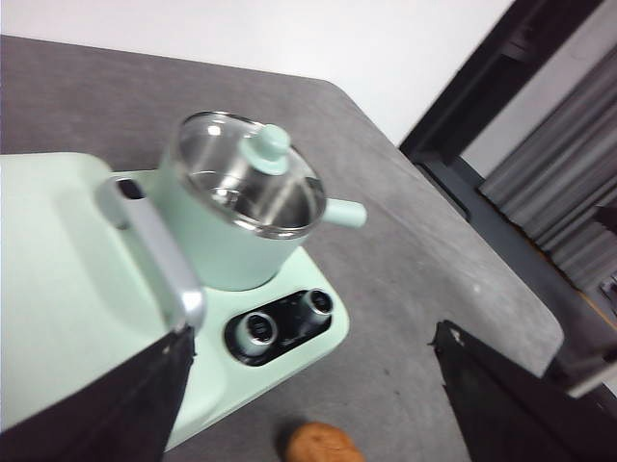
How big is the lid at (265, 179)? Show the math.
Physical size ≈ 15.0 cm
Edges: (177, 137), (324, 207)
Size in the image = √((324 − 177)² + (207 − 137)²) = 163 px
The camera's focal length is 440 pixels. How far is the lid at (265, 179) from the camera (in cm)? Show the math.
Distance from the camera = focal length × physical size ÷ size in the image = 440 × 15.0 ÷ 163 = 40.5 cm
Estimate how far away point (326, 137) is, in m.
0.890
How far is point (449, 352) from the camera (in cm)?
11.0
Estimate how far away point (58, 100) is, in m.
0.549
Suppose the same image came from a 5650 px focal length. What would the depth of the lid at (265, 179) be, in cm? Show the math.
Distance from the camera = focal length × physical size ÷ size in the image = 5650 × 15.0 ÷ 163 = 519.9 cm
